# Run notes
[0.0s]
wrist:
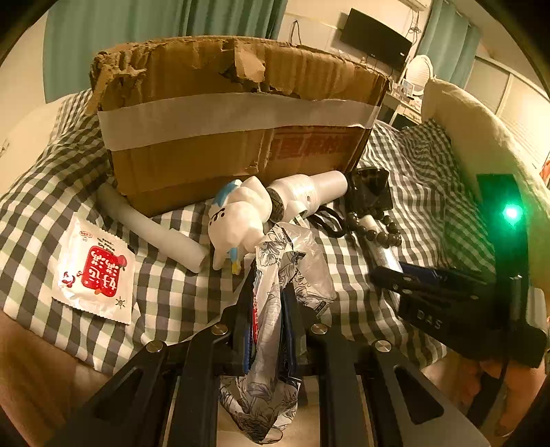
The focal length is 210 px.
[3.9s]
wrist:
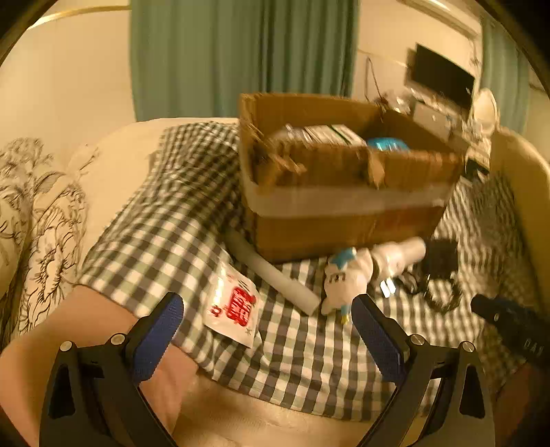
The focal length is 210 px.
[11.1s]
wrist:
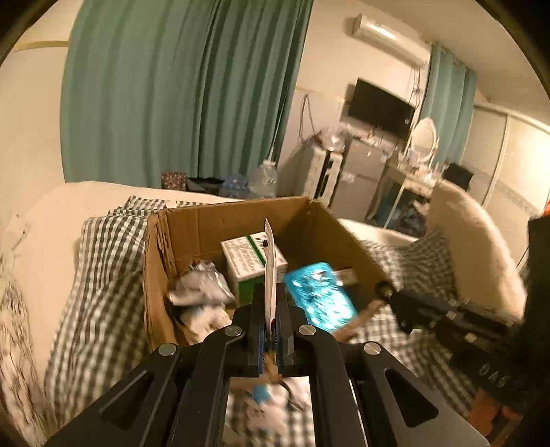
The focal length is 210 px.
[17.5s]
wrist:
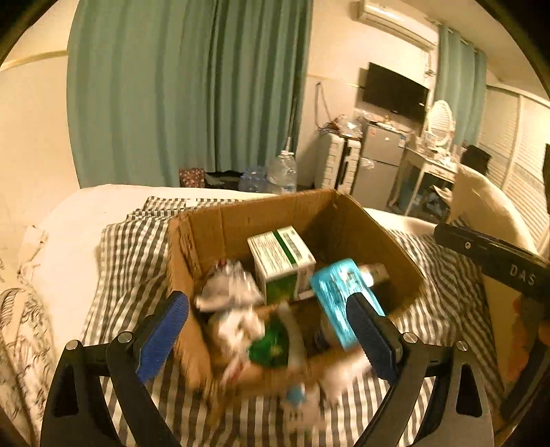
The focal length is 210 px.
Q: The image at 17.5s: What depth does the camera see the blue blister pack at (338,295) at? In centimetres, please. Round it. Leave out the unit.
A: 22
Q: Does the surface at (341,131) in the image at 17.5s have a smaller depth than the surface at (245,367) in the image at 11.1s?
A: No.
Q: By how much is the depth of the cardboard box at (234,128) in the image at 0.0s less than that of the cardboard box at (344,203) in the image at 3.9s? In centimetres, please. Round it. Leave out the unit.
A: 4
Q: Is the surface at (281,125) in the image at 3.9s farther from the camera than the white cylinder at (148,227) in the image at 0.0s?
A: Yes.
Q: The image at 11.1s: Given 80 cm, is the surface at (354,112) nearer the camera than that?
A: No.
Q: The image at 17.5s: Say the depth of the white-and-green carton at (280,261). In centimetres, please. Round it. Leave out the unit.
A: 29
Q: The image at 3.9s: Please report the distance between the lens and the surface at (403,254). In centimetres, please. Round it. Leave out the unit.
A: 21
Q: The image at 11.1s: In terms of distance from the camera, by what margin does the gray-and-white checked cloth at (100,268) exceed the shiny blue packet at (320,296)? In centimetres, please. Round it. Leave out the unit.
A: 5
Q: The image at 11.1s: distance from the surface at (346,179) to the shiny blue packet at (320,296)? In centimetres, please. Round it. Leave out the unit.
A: 168
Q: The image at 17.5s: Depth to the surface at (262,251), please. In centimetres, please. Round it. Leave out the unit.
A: 30
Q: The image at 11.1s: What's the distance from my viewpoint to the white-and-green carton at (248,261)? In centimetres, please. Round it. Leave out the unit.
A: 29
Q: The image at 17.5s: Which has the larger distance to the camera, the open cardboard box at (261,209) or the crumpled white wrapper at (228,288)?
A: open cardboard box
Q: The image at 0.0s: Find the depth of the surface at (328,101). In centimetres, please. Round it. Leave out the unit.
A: 14
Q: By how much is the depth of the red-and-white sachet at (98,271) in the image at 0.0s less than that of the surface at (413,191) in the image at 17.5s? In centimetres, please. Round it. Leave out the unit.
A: 152
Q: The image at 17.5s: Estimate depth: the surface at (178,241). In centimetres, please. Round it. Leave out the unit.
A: 26
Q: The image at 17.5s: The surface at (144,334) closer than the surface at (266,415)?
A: Yes.
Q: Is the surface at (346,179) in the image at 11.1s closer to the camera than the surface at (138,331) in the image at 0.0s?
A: No.
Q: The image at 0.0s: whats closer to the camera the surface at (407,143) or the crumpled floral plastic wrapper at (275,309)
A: crumpled floral plastic wrapper at (275,309)
